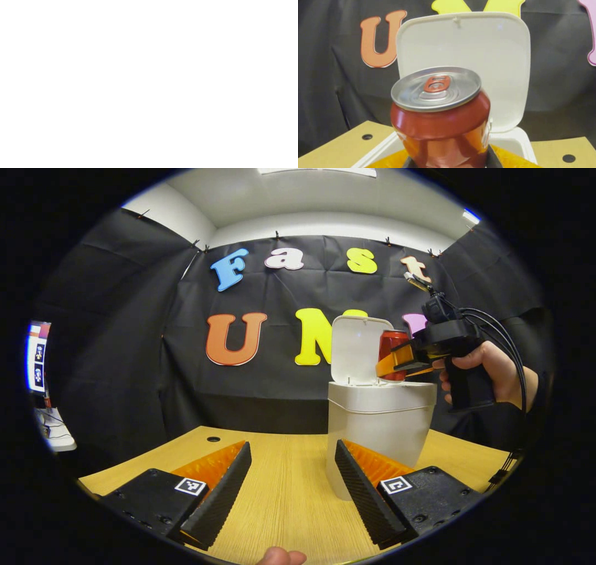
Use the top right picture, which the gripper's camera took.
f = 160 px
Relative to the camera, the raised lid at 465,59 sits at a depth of 21.5 centimeters.
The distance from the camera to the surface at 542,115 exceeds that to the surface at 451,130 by 41.4 centimeters.
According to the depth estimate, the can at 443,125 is 7.5 centimeters from the camera.
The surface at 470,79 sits 9.2 centimeters from the camera.
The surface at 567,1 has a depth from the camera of 34.6 centimeters.
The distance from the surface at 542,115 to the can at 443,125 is 55.5 centimeters.
